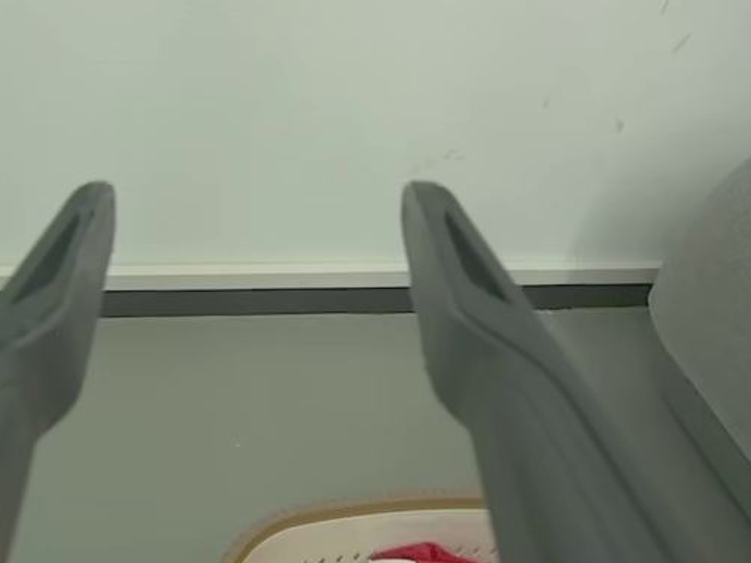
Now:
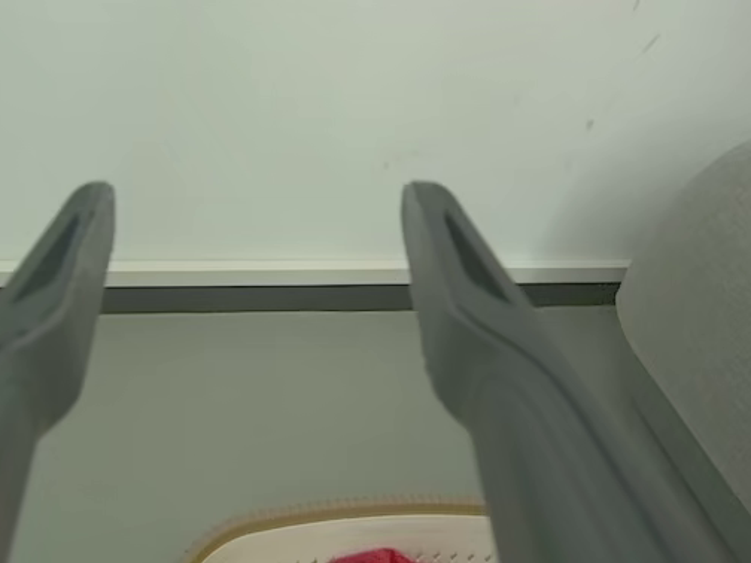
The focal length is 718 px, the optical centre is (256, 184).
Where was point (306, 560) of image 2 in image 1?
[349, 554]
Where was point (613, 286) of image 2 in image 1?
[645, 287]
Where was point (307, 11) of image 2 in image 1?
[340, 18]
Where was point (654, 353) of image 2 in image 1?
[688, 351]
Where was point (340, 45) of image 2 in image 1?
[372, 51]
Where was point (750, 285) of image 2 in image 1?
out of view
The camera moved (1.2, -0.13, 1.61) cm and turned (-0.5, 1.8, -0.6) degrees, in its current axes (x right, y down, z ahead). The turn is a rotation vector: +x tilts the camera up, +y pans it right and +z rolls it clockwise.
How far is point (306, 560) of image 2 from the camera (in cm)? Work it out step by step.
Match in image 1: (349, 554)
Lens distortion: small
With the camera's turn undone = (349, 554) rotated by (0.5, -1.8, 0.6) degrees = (322, 546)
Disparity in x = 322 - 306 = 16 px
Pixels from centre = 322 - 256 = 66 px
Depth = (focal length × move right - pixels from centre × move ahead) / disparity = (718 × 1.2 - 66 × 1.61) / 16 = (861.6 - 106.26) / 16 = 755.34 / 16 = 47.2 cm
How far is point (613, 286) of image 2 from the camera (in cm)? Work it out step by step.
Match in image 1: (645, 287)
Lens distortion: small
With the camera's turn undone = (645, 287) rotated by (0.5, -1.8, 0.6) degrees = (615, 283)
Disparity in y = 283 - 286 = -3 px, too small to triangulate
Depth by eye ≈ 82.6 cm
